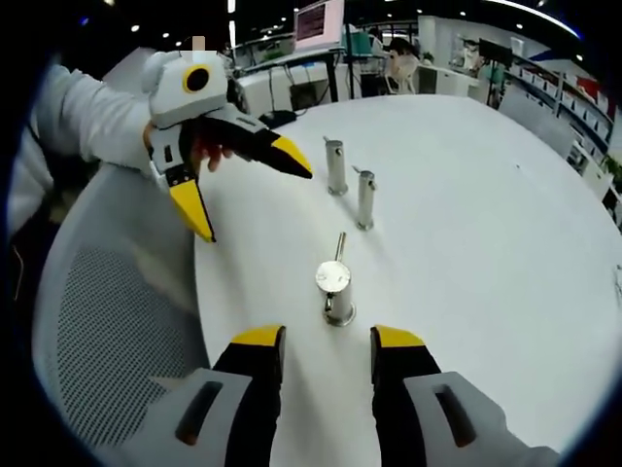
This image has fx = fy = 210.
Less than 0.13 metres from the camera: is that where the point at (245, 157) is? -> no
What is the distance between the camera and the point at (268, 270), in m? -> Roughly 0.189 metres from the viewpoint.
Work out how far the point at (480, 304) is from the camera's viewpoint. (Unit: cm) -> 13.6 centimetres from the camera.
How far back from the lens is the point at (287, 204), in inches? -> 9.6 inches, roughly.
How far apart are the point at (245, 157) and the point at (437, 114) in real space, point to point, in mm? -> approx 538 millimetres
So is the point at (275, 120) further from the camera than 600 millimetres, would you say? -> no
